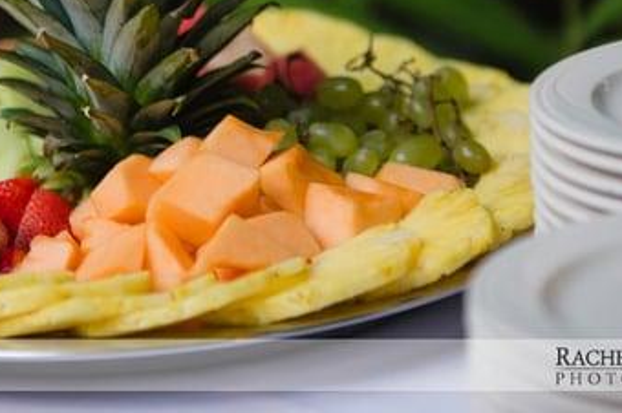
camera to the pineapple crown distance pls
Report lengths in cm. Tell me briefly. It's 103.0 cm away.
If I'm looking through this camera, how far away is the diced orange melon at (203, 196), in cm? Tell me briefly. 95.5 cm from the camera.
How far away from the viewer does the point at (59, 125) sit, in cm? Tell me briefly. Maybe 107.0 cm.
